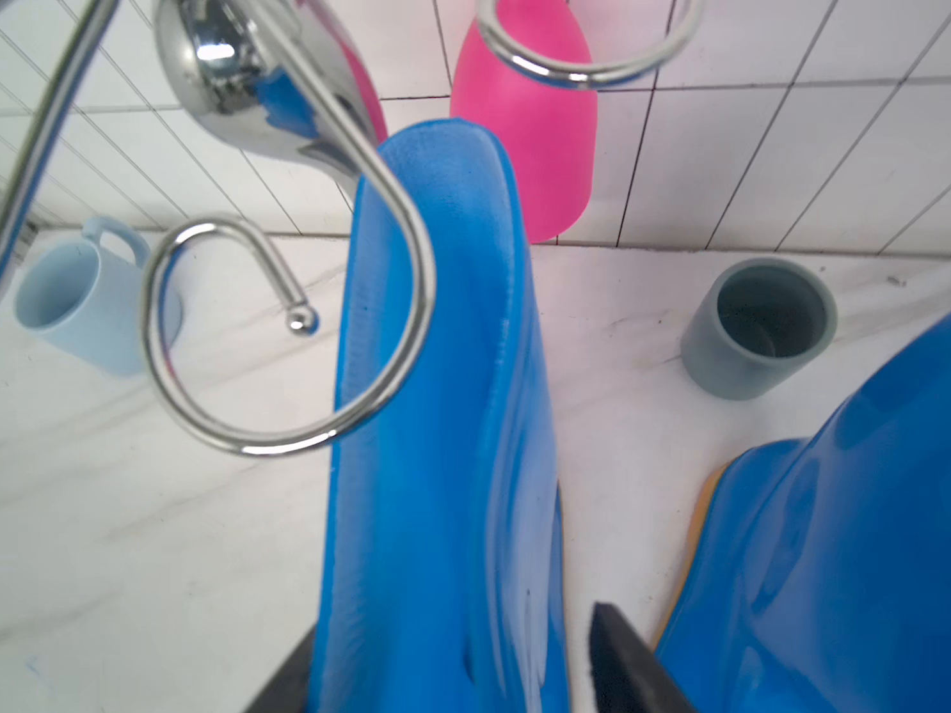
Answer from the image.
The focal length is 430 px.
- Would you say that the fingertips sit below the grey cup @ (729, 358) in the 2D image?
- yes
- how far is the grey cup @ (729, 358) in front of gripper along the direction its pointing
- 208 millimetres
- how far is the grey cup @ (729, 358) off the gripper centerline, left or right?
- right 173 millimetres
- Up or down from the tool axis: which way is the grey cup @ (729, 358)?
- down
